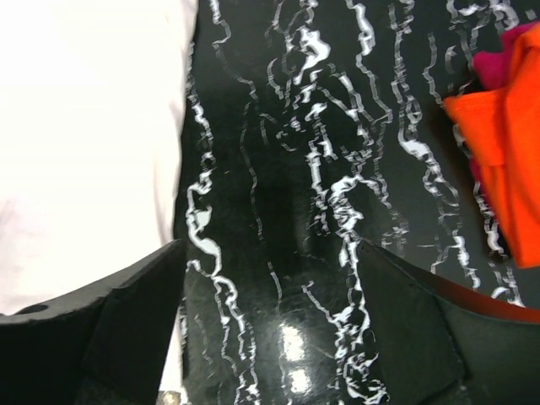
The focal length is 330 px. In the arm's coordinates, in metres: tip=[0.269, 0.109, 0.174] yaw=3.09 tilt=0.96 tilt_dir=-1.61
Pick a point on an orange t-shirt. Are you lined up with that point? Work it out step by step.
Orange t-shirt: pixel (498, 121)
Going straight down, the gripper lands at: (274, 241)
Error right in the picture: about 0.196 m
Error up in the picture: about 0.102 m
Picture right, in the arm's axes = (cos(yaw), sin(yaw)) = (cos(3.09), sin(3.09)) = (-0.999, 0.052)
Picture up, in the arm's axes = (-sin(yaw), cos(yaw)) = (-0.052, -0.999)
Move = error right * picture right + error up * picture up = 0.196 * (-0.999, 0.052) + 0.102 * (-0.052, -0.999) = (-0.201, -0.092) m
Goal = tip + move = (0.269, 0.109) + (-0.201, -0.092) = (0.068, 0.017) m
Length of the move = sqrt((-0.201)^2 + (-0.092)^2) = 0.221 m
Lined up (within 0.02 m)? 0.221 >= 0.02, so no
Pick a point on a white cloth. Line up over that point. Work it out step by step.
White cloth: pixel (93, 71)
Going straight down, the gripper lands at: (274, 241)
Error right in the picture: about -0.163 m
Error up in the picture: about 0.156 m
Picture right, in the arm's axes = (cos(yaw), sin(yaw)) = (cos(3.09), sin(3.09)) = (-0.999, 0.052)
Picture up, in the arm's axes = (-sin(yaw), cos(yaw)) = (-0.052, -0.999)
Move = error right * picture right + error up * picture up = -0.163 * (-0.999, 0.052) + 0.156 * (-0.052, -0.999) = (0.155, -0.164) m
Goal = tip + move = (0.269, 0.109) + (0.155, -0.164) = (0.424, -0.055) m
Length of the move = sqrt(0.155^2 + (-0.164)^2) = 0.226 m
Lined up already (within 0.02 m)? 0.226 >= 0.02, so no
